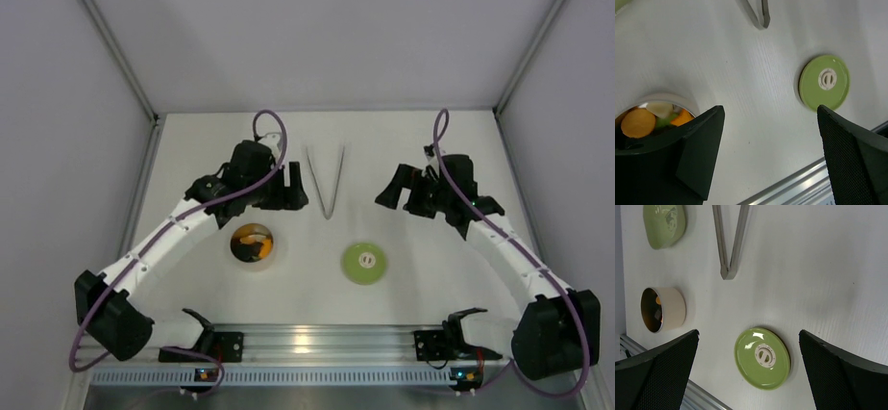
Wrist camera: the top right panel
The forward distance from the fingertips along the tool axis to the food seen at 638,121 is 4.3 cm.
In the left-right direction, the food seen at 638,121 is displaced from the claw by 17.1 cm to the left.
